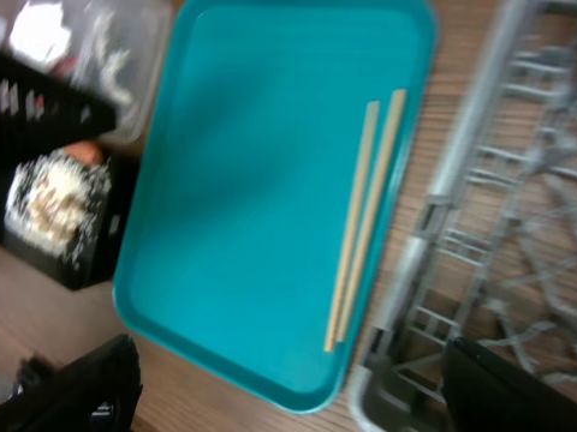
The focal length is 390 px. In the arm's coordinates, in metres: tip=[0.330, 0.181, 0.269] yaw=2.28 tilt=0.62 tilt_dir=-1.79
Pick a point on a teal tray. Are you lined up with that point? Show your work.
Teal tray: pixel (279, 65)
Going straight down, the gripper lands at: (398, 281)
Error right in the picture ≈ -0.136 m
Error up in the picture ≈ 0.210 m
Picture right, in the arm's axes = (cos(yaw), sin(yaw)) = (cos(2.28), sin(2.28)) = (-0.651, 0.759)
Picture up, in the arm's axes = (-sin(yaw), cos(yaw)) = (-0.759, -0.651)
Move = error right × picture right + error up × picture up = -0.136 × (-0.651, 0.759) + 0.210 × (-0.759, -0.651) = (-0.071, -0.240) m
New position = tip + move = (0.330, 0.181) + (-0.071, -0.240) = (0.259, -0.059) m
Distance to move = √((-0.071)² + (-0.240)²) = 0.250 m
Lined up (within 0.02 m)? 0.250 ≥ 0.02, so no
